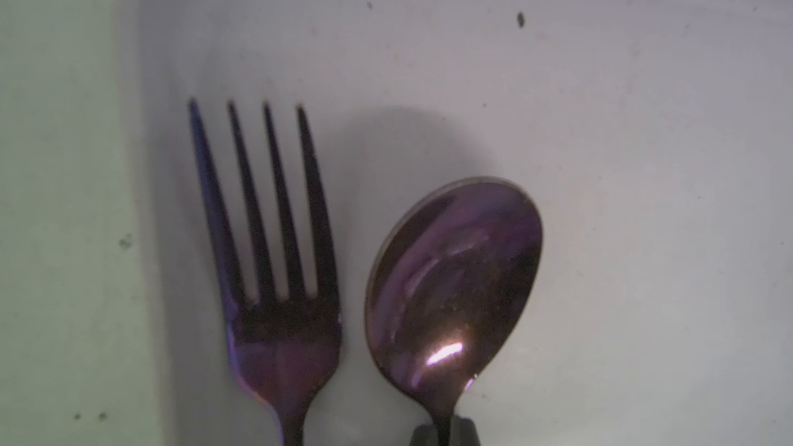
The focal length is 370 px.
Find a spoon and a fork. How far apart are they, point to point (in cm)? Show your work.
Spoon: at (456, 262), depth ~ 8.1 cm
Fork: at (282, 334), depth ~ 8.0 cm
Difference in the image plane ~ 4.1 cm
Depth difference = 8.1 - 8.0 = 0.1 cm
Total distance = sqrt(difference in the image plane**2 + depth difference**2) = sqrt(4.1**2 + 0.1**2) = 4.1 cm
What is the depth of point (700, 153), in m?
0.10
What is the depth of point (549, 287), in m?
0.10
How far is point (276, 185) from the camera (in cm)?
7.7
